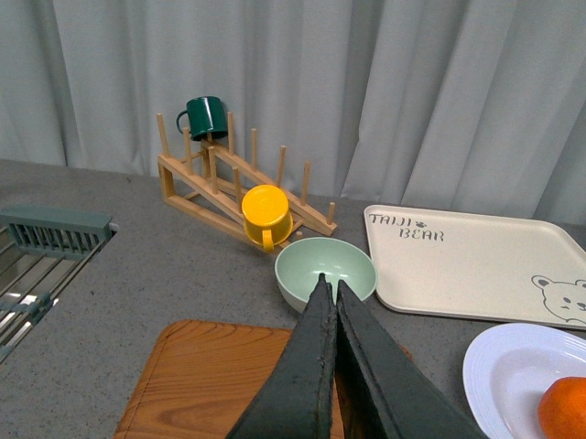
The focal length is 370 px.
viewer distance to point <87, 62> (centimeters) ... 67
spatial distance point <179, 220> to point <87, 62> (centimeters) ... 34
distance from point <353, 58> to point <222, 407> (centimeters) ... 57
point <179, 220> depth value (centimeters) ... 66
